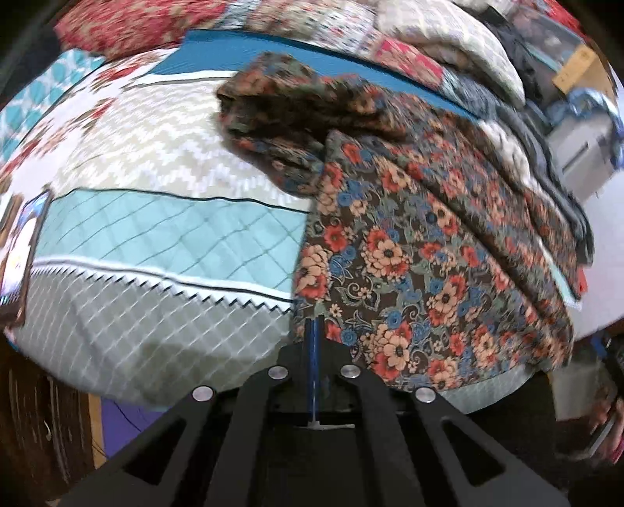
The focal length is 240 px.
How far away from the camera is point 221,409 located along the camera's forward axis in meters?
0.064

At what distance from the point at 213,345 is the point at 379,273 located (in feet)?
0.441

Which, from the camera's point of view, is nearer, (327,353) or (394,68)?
(327,353)

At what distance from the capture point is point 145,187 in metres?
0.169

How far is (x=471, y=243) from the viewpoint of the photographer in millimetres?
229

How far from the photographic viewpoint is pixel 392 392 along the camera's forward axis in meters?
0.069

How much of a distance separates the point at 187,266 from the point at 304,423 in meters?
0.134

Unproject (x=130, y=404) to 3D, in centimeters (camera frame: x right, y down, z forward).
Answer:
(-11.8, 9.1, 10.1)

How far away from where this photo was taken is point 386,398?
6.3 cm

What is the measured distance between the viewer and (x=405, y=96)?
0.380 meters

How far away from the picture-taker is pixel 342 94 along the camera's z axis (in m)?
0.174

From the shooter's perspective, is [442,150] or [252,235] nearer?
[252,235]

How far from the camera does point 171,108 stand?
0.228m

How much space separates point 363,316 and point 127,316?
0.546 feet

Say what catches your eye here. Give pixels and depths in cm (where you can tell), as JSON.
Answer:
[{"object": "phone", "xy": [23, 249]}, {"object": "large floral garment", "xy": [421, 249], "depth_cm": 21.0}, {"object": "quilted bedspread", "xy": [155, 242], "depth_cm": 15.4}]

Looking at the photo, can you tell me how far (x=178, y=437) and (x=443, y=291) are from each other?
220 mm

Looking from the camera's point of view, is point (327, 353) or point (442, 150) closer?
point (327, 353)

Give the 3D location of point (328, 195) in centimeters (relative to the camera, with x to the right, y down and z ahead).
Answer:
(1.4, -6.0, 20.1)
